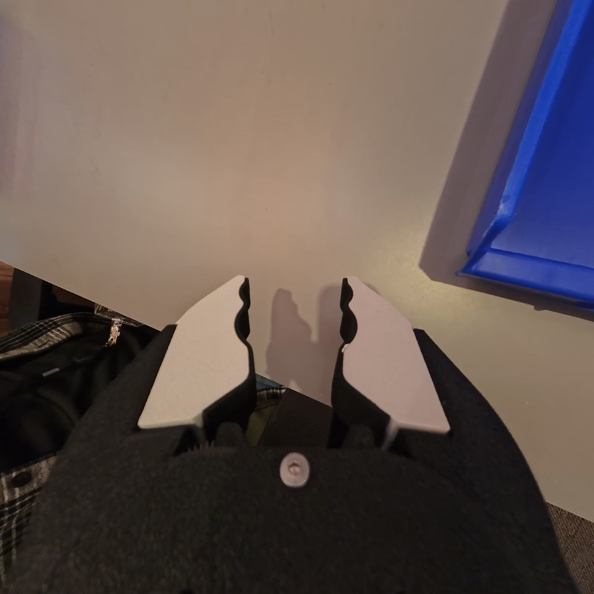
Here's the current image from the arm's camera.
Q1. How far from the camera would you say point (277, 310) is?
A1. Approximately 23.7 cm.

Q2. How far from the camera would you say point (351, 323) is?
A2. Approximately 9.6 cm.

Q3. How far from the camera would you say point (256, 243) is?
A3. Approximately 24.2 cm.

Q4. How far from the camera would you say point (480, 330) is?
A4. Approximately 18.1 cm.

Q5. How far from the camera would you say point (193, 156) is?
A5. Approximately 26.5 cm.

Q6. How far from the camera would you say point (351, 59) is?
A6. Approximately 20.6 cm.

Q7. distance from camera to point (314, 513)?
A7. About 4.3 cm from the camera.

